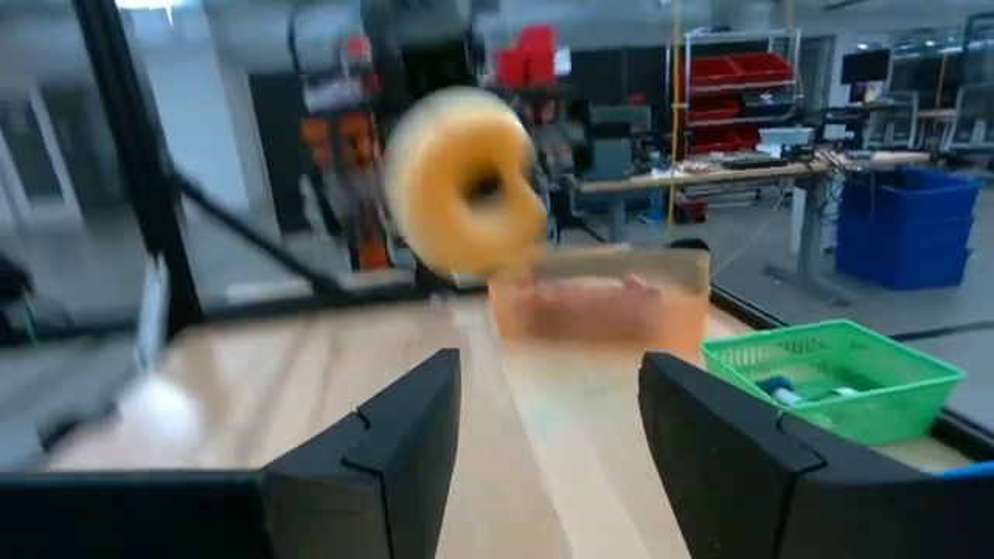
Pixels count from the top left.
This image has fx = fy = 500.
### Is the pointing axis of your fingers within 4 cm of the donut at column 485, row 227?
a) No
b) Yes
b) Yes

